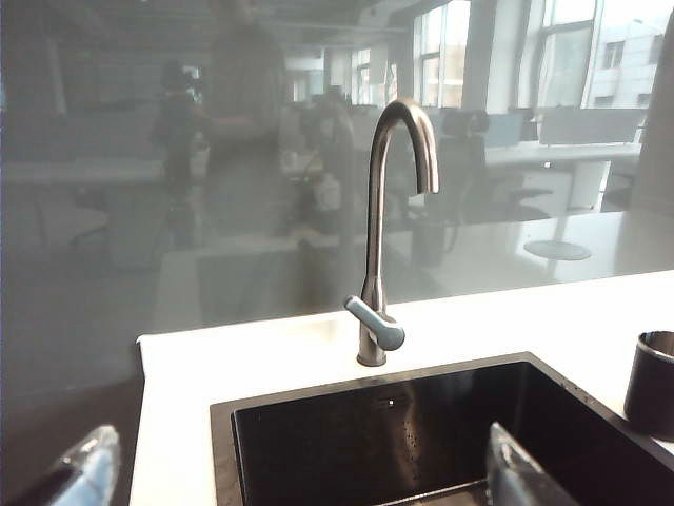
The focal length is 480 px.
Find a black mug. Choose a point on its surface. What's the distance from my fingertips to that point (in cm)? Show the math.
Where the fingertips would meet: at (299, 446), depth ≈ 9.5 cm
Black mug: at (649, 401), depth ≈ 56.6 cm
Ahead = object depth - fingertip depth = 56.6 - 9.5 = 47.1 cm
Right of the fingertips ≈ 36.7 cm
Down from the fingertips ≈ 13.5 cm
Total distance = √(ahead² + right² + down²) = √(47.1² + 36.7² + 13.5²) = 61.2 cm
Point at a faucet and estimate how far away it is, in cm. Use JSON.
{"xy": [382, 334], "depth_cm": 65.6}
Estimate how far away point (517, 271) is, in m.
0.891
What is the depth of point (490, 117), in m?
0.779
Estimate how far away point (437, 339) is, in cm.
82.2
